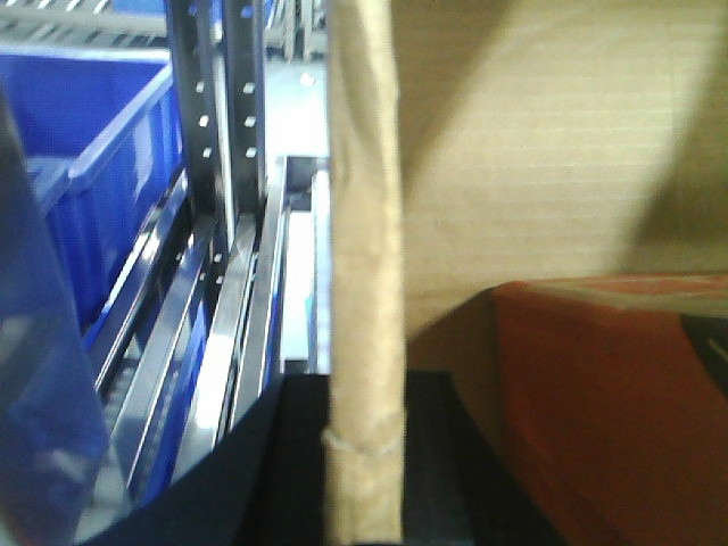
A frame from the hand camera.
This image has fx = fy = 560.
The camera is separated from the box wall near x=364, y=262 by 0.072m.
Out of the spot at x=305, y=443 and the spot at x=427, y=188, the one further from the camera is the spot at x=427, y=188.
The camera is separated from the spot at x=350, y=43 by 0.070m.
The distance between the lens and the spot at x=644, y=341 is 0.152m.
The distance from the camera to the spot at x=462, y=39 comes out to 0.250m.
